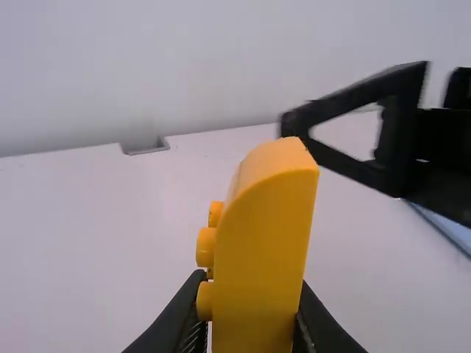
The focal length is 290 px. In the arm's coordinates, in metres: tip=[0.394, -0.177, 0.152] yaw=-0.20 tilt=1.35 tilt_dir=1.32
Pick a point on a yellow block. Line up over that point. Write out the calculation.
Yellow block: pixel (261, 251)
Going straight down, the gripper lands at: (243, 283)
Gap right in the picture ≈ -0.005 m (measured parallel to the ground, though from here the point appears right of the landing spot)
Gap up in the picture ≈ -0.015 m (measured parallel to the ground, though from here the point appears above the landing spot)
Picture right, in the arm's axes = (cos(yaw), sin(yaw)) = (cos(-0.20), sin(-0.20)) = (0.980, -0.199)
Picture up, in the arm's axes = (-sin(yaw), cos(yaw)) = (0.199, 0.980)
Move = gap right × picture right + gap up × picture up = -0.005 × (0.980, -0.199) + (-0.015) × (0.199, 0.980) = (-0.008, -0.014) m
Target = tip + move = (0.394, -0.177) + (-0.008, -0.014) = (0.386, -0.191) m
Length of the move = √((-0.008)² + (-0.014)²) = 0.016 m
Lined up before moving (within 0.02 m)? 0.016 < 0.02, so yes
